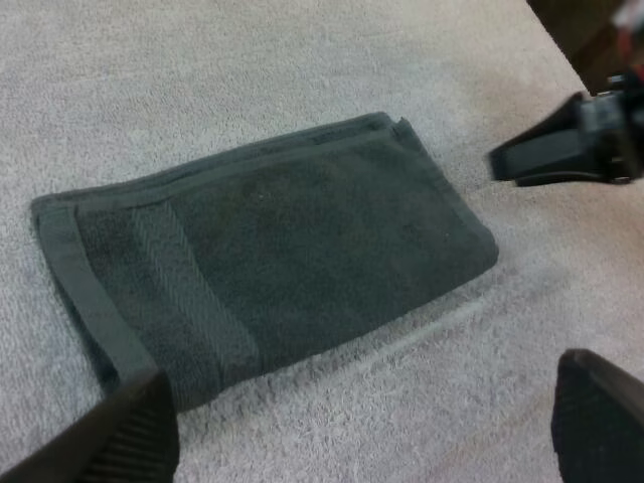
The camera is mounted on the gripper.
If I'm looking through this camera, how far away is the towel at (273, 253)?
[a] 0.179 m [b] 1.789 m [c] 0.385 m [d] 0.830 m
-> c
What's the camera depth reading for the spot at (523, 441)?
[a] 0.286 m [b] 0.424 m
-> b
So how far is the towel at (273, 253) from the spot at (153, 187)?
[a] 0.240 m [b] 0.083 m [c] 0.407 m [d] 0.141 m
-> b
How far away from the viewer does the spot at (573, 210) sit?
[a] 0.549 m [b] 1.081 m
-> a
